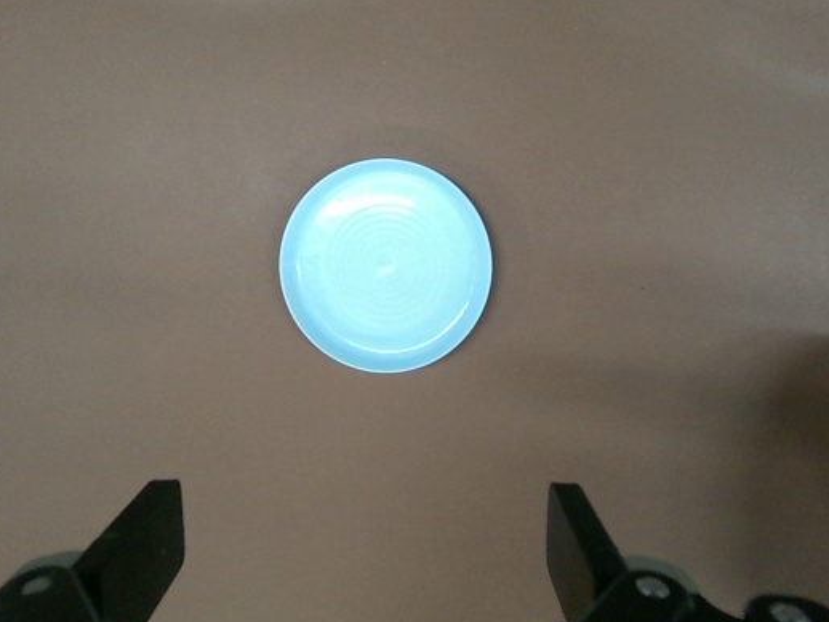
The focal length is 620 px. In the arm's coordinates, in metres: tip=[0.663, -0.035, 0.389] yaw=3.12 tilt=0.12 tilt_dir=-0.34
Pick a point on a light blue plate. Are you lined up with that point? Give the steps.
Light blue plate: pixel (386, 248)
Where the gripper would land: (444, 332)
Offset right in the picture ≈ -0.051 m
Offset up in the picture ≈ 0.074 m
Picture right, in the arm's axes = (cos(yaw), sin(yaw)) = (cos(3.12), sin(3.12)) = (-1.000, 0.022)
Picture up, in the arm's axes = (-sin(yaw), cos(yaw)) = (-0.022, -1.000)
Move = offset right × picture right + offset up × picture up = -0.051 × (-1.000, 0.022) + 0.074 × (-0.022, -1.000) = (0.049, -0.075) m
New position = tip + move = (0.663, -0.035) + (0.049, -0.075) = (0.712, -0.110) m
Distance to move = √(0.049² + (-0.075)²) = 0.090 m
Lined up (within 0.02 m)? 0.090 ≥ 0.02, so no
